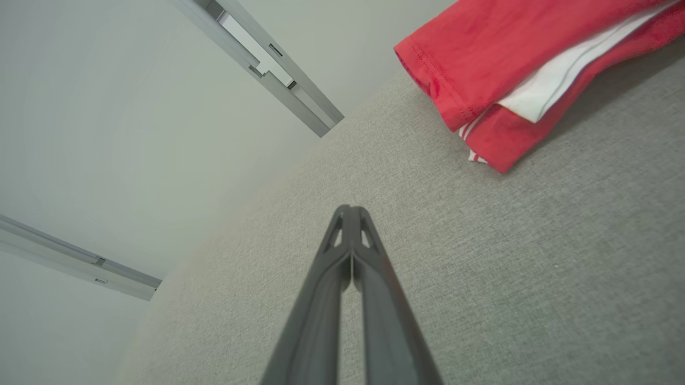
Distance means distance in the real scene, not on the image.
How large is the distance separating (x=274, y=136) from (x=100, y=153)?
0.506 metres

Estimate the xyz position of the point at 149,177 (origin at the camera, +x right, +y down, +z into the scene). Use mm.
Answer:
(-594, -38, 805)

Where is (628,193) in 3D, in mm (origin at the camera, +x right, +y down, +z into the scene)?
(141, 2, 125)

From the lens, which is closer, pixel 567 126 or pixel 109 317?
pixel 567 126

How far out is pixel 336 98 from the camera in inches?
27.62

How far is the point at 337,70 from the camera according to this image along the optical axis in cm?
65.7

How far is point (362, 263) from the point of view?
0.246 ft

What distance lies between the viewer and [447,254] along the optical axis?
0.556 ft

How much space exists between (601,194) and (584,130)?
0.045m

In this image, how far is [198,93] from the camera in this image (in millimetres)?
668

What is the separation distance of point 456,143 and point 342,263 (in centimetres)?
17.5

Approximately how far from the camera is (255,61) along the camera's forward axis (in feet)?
2.081

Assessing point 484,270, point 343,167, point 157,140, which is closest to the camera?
point 484,270

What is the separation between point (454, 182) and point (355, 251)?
5.58 inches

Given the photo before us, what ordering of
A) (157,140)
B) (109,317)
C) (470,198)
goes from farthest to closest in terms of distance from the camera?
(109,317)
(157,140)
(470,198)

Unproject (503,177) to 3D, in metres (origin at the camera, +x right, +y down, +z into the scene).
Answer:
(0.106, -0.008, 0.171)

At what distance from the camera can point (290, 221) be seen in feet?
1.063

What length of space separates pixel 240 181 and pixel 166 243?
1.455ft

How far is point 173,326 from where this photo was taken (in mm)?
403

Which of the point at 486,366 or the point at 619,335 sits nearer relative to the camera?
the point at 619,335

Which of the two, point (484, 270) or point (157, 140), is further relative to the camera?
point (157, 140)

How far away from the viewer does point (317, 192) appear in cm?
32.0
